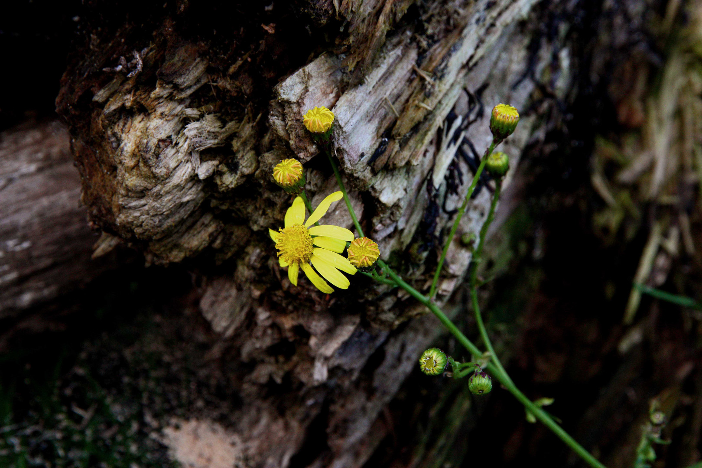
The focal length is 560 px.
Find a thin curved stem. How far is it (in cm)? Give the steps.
Pixel: (474, 277)
Edge pixels: (495, 365), (497, 179)
Size in pixels = sqrt((497 - 495)^2 + (365 - 179)^2) = 186 px
True size ≈ 4.4 cm
Distance = focal length * true size / size in pixels = 560 * 4.4 / 186 = 13.2 cm
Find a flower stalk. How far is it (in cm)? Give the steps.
Pixel: (461, 215)
Edge pixels: (429, 295), (493, 140)
Size in pixels = sqrt((493 - 429)^2 + (295 - 140)^2) = 168 px
True size ≈ 3.6 cm
Distance = focal length * true size / size in pixels = 560 * 3.6 / 168 = 12.0 cm
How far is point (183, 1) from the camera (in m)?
0.116
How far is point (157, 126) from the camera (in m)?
0.119
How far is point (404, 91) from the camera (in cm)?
13.1
